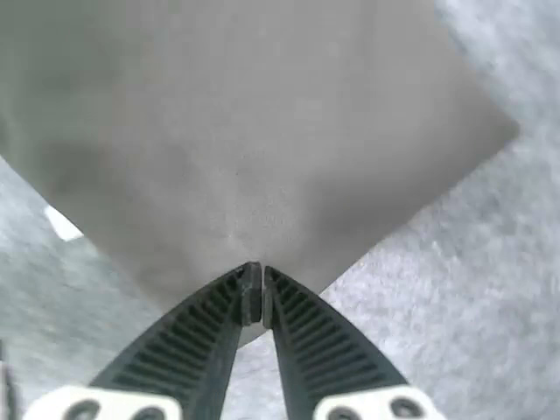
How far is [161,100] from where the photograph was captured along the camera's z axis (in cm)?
16.5

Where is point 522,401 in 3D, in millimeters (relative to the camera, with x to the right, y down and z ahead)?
(130, 106, 219)

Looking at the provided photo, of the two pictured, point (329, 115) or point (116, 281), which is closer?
point (329, 115)

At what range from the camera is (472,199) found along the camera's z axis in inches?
7.06

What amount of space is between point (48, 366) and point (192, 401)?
0.179 metres

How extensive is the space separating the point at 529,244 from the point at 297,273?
0.110 meters

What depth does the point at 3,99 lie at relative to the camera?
164 mm

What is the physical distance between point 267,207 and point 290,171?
0.065ft

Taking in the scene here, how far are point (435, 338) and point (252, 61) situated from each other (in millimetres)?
161

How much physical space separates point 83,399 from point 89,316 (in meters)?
0.147

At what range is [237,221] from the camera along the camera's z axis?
0.183 metres

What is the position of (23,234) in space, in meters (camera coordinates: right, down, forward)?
(-0.124, 0.011, 0.185)

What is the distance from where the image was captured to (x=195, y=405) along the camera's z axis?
0.249 feet

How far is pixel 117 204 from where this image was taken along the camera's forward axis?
0.180 m

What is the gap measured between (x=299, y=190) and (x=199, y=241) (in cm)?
5.3

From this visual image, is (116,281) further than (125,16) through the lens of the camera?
Yes

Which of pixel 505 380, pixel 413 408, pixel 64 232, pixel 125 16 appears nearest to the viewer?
pixel 413 408

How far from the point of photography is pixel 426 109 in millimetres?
166

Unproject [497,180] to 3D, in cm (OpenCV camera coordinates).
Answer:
(9.3, -1.3, 17.7)

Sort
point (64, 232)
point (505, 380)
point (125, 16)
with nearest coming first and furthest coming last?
point (125, 16), point (64, 232), point (505, 380)

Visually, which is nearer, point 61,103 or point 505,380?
point 61,103

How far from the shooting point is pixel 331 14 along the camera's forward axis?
15.3 centimetres

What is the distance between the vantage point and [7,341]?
205mm
